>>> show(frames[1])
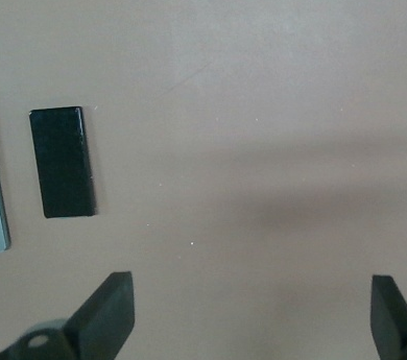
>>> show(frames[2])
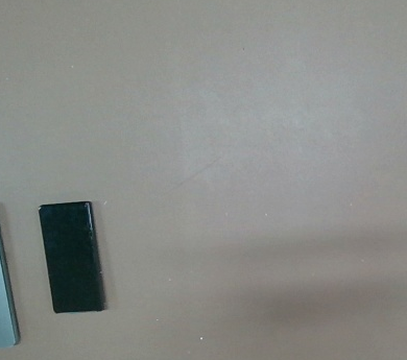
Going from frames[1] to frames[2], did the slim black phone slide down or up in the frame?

Down

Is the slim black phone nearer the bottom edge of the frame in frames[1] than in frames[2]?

No

